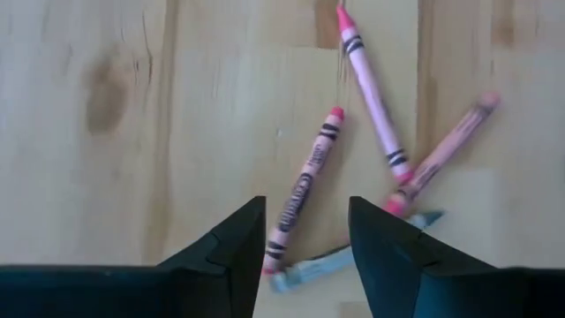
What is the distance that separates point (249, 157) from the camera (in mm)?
140

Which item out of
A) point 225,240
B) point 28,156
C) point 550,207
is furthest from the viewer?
point 550,207

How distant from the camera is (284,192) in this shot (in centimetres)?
14.1

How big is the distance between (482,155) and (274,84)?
0.388 ft

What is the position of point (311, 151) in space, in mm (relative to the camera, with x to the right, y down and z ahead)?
(13, -5, 144)

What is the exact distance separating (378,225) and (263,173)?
0.237 feet

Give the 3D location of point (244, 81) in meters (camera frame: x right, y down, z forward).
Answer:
(-0.020, -0.040, 0.143)

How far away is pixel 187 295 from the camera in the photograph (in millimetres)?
38

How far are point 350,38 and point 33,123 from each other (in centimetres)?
15.9

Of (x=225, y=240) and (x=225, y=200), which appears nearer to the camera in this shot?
(x=225, y=240)

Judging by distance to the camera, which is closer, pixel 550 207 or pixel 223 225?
pixel 223 225

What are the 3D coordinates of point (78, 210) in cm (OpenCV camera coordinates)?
(-9.5, 2.3, 13.0)

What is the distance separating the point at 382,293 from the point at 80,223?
0.431 ft

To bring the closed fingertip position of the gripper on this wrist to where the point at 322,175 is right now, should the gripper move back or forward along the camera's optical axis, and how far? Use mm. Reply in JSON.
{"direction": "forward", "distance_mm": 34}

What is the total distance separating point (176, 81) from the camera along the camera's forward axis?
0.14 meters

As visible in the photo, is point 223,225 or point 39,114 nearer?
point 223,225

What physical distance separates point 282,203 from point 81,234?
0.307 ft

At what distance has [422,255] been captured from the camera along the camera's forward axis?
6.2cm

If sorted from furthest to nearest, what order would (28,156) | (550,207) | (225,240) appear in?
(550,207) > (28,156) > (225,240)

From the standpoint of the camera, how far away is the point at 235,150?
14.0cm

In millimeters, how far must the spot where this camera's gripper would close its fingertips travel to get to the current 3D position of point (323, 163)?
39

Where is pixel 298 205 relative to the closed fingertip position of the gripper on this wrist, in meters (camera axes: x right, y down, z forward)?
(-0.003, 0.002, 0.027)

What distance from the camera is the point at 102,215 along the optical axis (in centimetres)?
13.1

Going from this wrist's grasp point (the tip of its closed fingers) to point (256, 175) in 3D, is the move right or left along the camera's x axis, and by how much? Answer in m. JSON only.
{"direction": "left", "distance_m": 0.024}

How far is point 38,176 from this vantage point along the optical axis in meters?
0.13

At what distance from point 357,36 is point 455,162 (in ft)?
0.28

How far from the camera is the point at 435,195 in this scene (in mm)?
149
